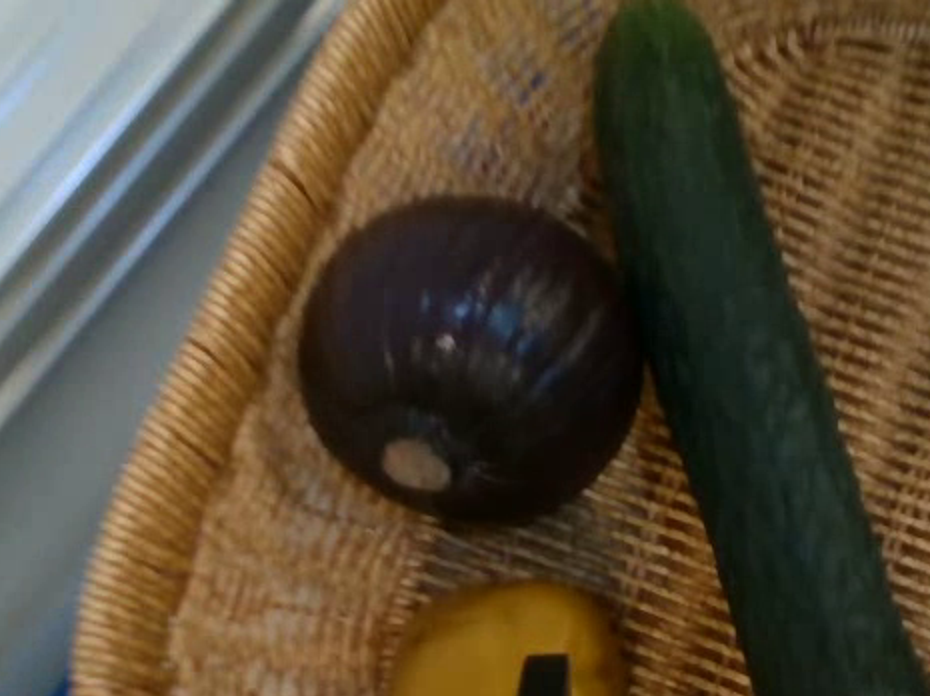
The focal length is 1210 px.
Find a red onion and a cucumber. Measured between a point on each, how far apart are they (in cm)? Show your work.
Red onion: pixel (471, 361), depth ≈ 26.5 cm
Cucumber: pixel (769, 461), depth ≈ 26.3 cm
Difference in the image plane ≈ 6.9 cm
Depth difference = 26.5 - 26.3 = 0.2 cm
Straight-line distance = √(difference in the image plane² + depth difference²) = √(6.9² + 0.2²) = 6.9 cm
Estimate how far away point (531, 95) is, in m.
0.335
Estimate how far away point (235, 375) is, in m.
0.282
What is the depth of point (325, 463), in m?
0.315
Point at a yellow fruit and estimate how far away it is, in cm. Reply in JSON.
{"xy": [493, 691], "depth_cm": 26.3}
